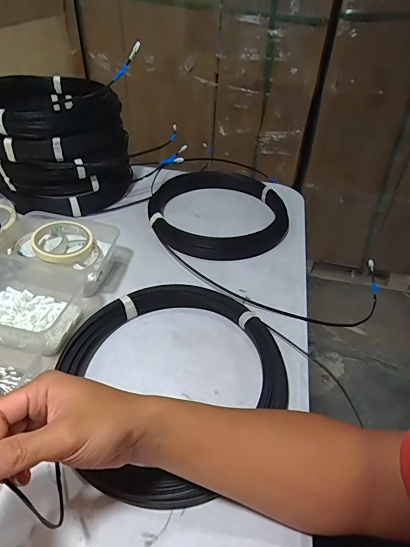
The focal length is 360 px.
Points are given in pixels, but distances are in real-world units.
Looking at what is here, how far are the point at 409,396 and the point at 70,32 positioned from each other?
1.72 meters

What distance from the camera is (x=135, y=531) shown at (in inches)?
14.00

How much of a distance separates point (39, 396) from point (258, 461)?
0.19 meters

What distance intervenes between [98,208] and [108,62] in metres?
0.77

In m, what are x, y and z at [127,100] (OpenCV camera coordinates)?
(-0.293, -0.655, 1.371)

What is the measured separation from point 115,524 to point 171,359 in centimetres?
19.9

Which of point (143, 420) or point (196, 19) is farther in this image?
point (196, 19)

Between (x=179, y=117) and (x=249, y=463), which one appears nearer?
(x=249, y=463)

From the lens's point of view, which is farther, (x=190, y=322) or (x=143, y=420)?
(x=190, y=322)

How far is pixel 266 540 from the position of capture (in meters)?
0.35

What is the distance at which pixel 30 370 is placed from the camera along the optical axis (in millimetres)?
477

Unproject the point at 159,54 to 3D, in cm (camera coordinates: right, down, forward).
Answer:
(-15.9, -75.3, 124.9)

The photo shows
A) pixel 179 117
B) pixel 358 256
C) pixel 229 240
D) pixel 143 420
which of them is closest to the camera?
pixel 143 420

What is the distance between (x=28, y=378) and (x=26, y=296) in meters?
0.14

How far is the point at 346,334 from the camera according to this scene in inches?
57.14

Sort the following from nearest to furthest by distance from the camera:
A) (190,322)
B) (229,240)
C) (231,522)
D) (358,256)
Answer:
(231,522) → (190,322) → (229,240) → (358,256)

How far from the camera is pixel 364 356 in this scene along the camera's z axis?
4.513 ft

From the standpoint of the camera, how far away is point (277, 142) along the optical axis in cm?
132.9

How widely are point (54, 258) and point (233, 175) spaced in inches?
17.43

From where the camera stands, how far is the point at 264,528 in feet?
1.17

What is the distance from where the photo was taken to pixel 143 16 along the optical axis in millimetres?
1189

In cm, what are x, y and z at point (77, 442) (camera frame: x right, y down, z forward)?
(-8.9, 11.7, 25.2)

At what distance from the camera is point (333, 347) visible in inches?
54.50
